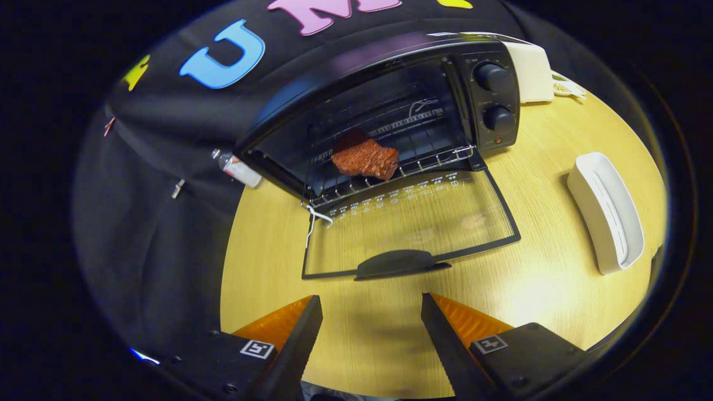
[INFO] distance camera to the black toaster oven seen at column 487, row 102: 15.3 cm
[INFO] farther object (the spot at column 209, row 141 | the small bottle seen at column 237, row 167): the spot at column 209, row 141
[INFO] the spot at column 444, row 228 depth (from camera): 22.2 cm
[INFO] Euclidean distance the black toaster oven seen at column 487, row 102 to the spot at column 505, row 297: 22.9 cm
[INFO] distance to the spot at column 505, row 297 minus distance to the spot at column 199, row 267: -46.3 cm
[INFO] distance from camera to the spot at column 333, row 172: 33.7 cm
